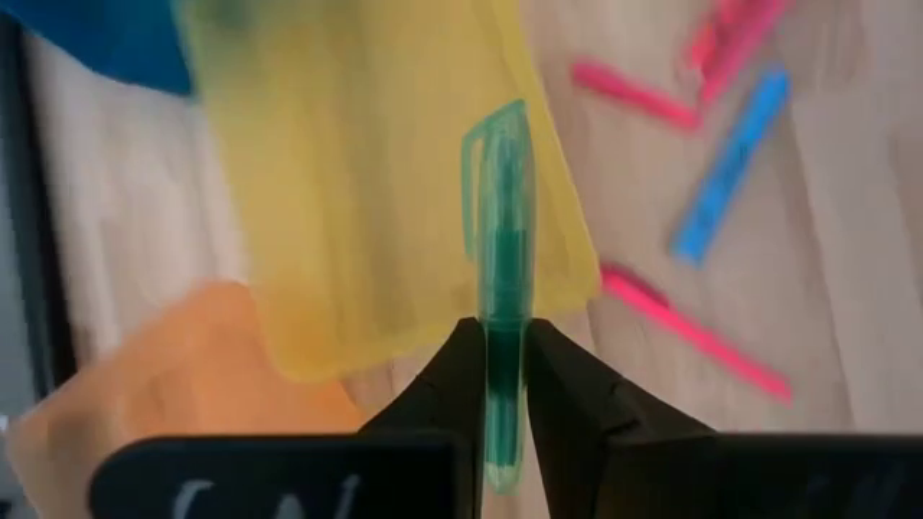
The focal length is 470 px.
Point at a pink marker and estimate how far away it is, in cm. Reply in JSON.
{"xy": [594, 74], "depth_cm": 29.1}
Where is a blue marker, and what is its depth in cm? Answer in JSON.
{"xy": [703, 218], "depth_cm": 26.8}
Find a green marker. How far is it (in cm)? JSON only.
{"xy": [505, 247], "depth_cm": 9.6}
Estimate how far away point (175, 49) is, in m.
0.35
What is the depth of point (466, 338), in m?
0.09
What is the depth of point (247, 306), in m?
0.34
